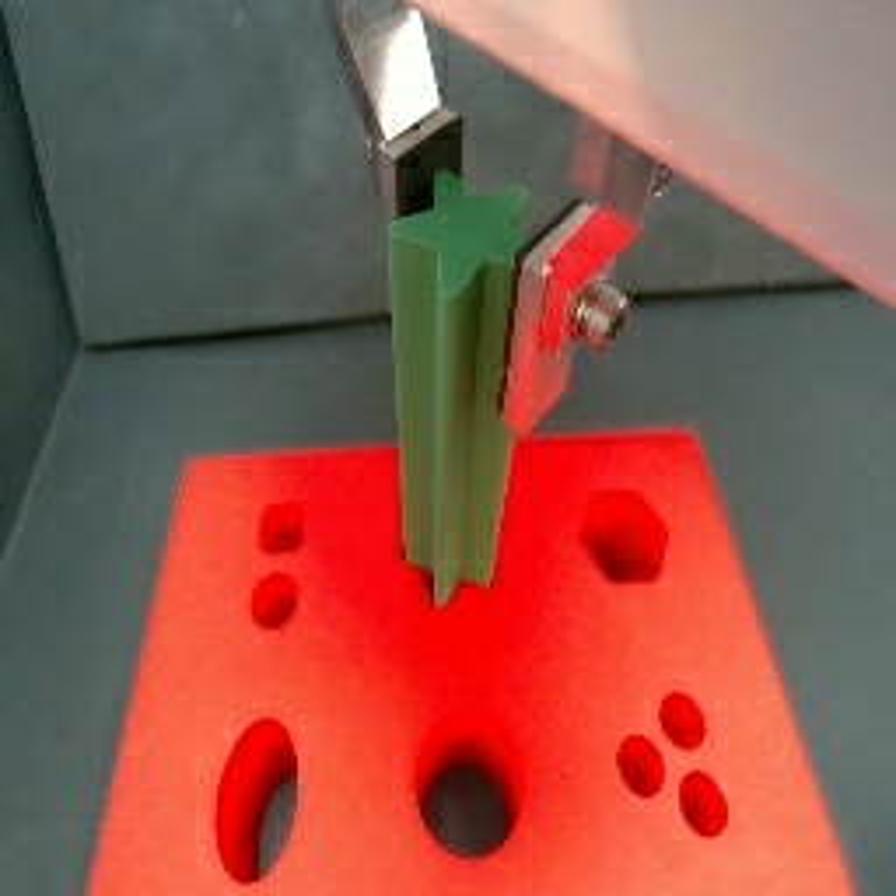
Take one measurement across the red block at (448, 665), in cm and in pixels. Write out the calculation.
Real span ~ 22.7 cm
Opposite edges: (141, 665), (771, 665)
Span in pixels = 771 - 141 = 630 px
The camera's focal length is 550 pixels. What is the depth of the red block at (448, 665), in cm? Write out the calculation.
Depth = focal length * real span / span in pixels = 550 * 22.7 / 630 = 19.8 cm
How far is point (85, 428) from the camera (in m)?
0.320
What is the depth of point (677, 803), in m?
0.173
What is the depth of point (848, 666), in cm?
24.3
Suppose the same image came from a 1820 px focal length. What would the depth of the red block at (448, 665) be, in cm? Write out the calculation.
Depth = focal length * real span / span in pixels = 1820 * 22.7 / 630 = 65.6 cm
